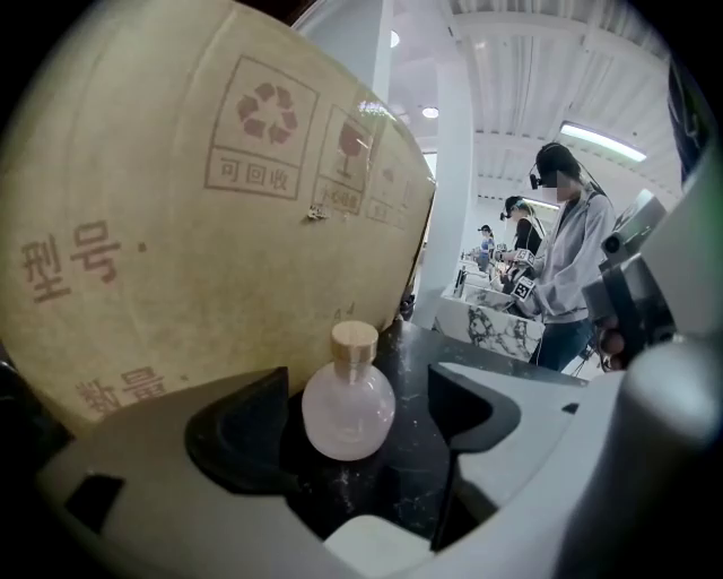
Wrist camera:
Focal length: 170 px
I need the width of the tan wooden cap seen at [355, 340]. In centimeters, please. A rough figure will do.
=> 3 cm.
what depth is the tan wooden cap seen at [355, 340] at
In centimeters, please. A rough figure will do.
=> 10 cm.
